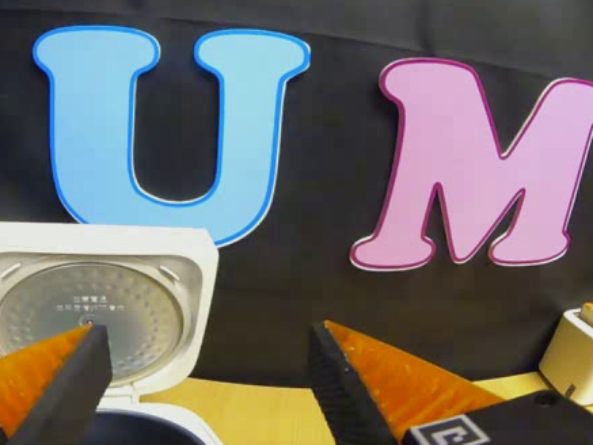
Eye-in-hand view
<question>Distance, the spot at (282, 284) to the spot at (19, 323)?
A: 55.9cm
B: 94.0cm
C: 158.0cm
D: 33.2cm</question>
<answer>D</answer>
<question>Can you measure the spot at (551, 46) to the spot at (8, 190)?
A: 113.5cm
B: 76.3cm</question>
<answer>B</answer>
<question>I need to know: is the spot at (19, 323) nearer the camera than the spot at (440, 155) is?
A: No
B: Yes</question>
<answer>B</answer>
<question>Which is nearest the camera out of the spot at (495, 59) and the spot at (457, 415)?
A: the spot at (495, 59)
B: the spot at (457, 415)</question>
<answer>B</answer>
